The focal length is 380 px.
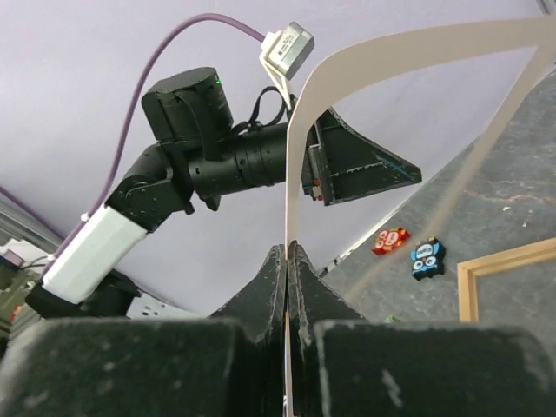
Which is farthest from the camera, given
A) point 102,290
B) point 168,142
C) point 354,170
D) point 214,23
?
point 214,23

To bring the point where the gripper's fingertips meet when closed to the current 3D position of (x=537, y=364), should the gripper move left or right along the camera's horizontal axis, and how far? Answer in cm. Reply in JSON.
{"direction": "right", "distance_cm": 1.8}

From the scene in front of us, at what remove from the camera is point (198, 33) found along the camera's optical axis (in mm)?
659

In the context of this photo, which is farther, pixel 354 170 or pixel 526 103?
pixel 526 103

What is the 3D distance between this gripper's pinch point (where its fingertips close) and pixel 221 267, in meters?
0.754

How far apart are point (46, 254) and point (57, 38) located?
0.411m

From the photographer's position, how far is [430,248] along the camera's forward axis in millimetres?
609

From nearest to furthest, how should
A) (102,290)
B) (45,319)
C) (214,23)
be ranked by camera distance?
(45,319), (102,290), (214,23)

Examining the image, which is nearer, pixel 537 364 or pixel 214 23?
pixel 537 364

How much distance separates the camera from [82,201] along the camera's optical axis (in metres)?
0.772

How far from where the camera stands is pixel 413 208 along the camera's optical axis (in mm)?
733

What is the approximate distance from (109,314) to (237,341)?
1.801 feet

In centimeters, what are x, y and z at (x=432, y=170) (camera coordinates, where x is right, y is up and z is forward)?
(32.6, 8.0, 77.9)

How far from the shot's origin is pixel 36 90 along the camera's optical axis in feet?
2.205

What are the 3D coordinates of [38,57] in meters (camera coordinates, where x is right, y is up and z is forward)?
(-0.406, 0.257, 0.650)

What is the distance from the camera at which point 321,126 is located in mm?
307

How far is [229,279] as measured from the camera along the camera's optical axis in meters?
0.901

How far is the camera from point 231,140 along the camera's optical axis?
14.08 inches

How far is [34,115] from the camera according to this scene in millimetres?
690

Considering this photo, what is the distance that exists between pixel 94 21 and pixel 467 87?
0.705 metres

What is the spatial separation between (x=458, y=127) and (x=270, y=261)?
790mm

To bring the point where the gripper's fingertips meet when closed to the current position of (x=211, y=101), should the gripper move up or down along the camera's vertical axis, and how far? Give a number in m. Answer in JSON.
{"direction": "up", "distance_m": 0.110}

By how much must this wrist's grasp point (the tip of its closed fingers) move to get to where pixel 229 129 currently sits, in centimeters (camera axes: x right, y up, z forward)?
(-4.8, 9.0, 20.2)

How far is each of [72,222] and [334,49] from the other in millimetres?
629

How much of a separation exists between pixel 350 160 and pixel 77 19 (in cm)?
57.5

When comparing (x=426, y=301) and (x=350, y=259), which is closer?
(x=426, y=301)

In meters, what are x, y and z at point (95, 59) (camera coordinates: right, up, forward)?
(-0.315, 0.258, 0.660)
